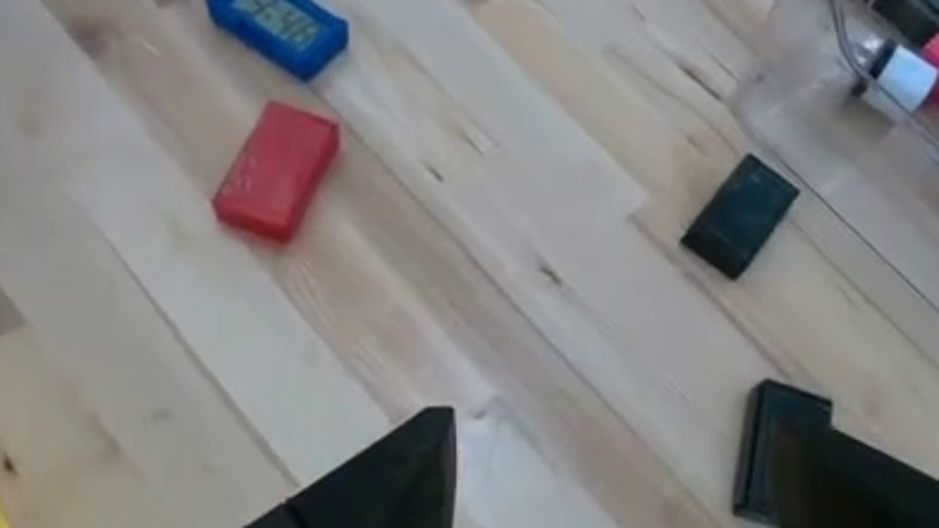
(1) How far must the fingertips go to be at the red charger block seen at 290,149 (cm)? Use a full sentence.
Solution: The Euclidean distance from the gripper fingertips to the red charger block seen at 290,149 is 29.0 cm.
